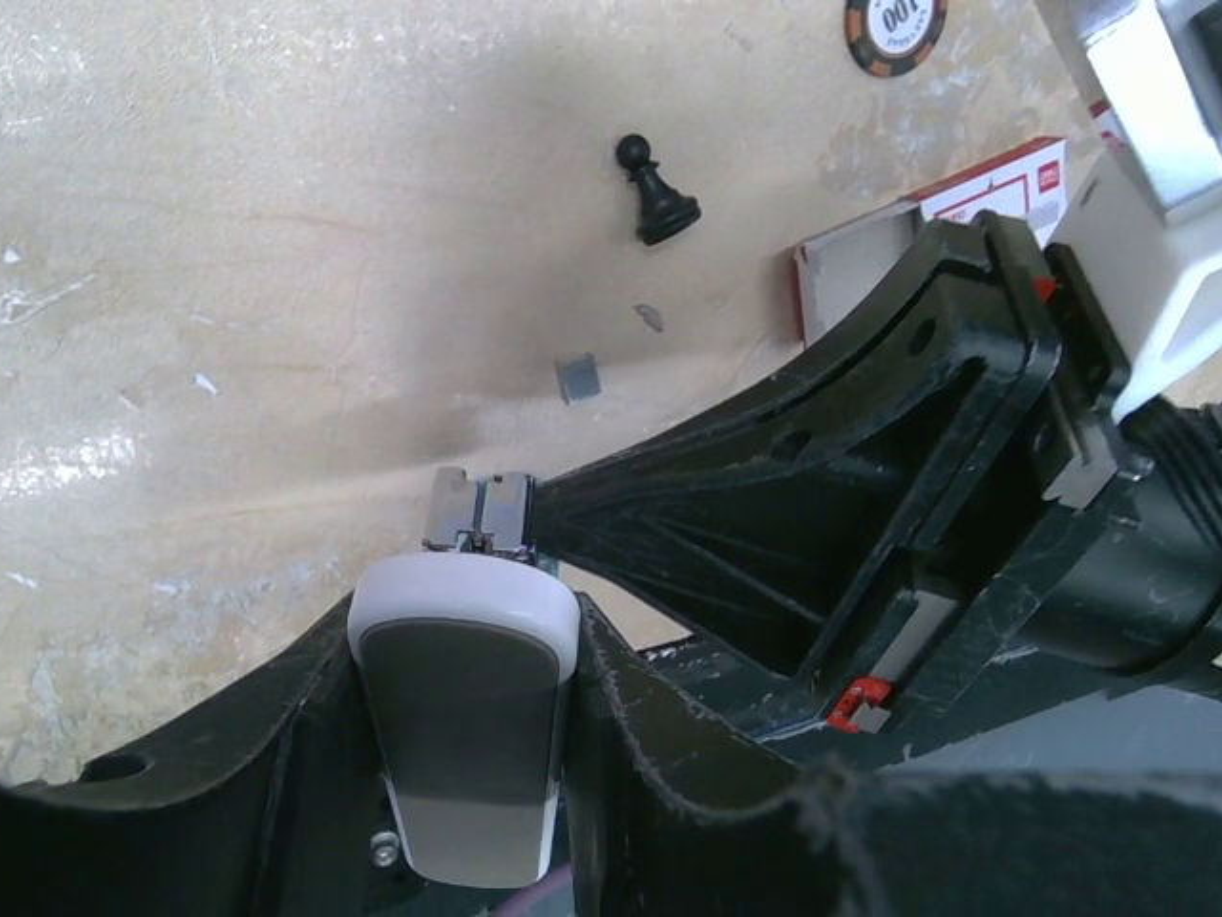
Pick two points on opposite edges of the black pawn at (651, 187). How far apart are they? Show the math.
Physical size ≈ 3.3 cm
Opposite edges: (626, 136), (675, 234)
Size in pixels = √((675 - 626)² + (234 - 136)²) = 110 px
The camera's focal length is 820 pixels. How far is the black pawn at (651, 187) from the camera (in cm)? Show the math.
Distance from the camera = focal length × physical size / size in pixels = 820 × 3.3 / 110 = 24.6 cm
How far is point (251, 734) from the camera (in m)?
0.081
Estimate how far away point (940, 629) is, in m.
0.162
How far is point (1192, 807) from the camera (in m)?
0.033
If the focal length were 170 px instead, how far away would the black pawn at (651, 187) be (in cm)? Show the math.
Distance from the camera = focal length × physical size / size in pixels = 170 × 3.3 / 110 = 5.1 cm
